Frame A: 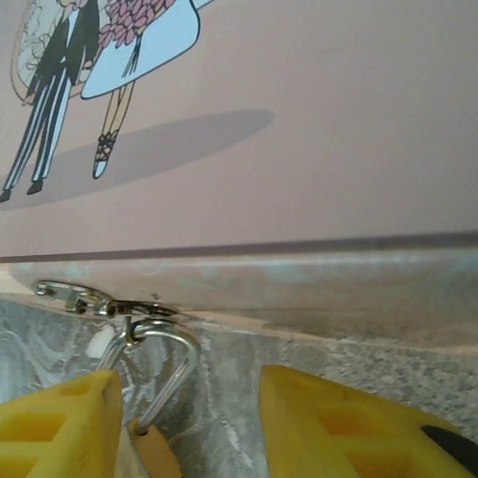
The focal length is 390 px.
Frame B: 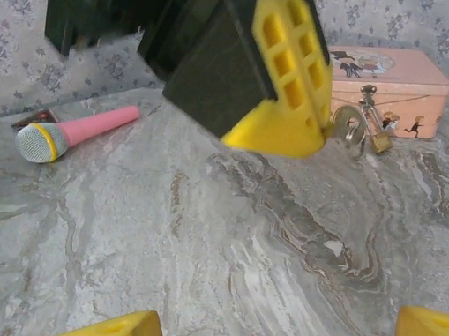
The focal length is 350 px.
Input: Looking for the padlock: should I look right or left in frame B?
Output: right
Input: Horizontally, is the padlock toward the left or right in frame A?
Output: left
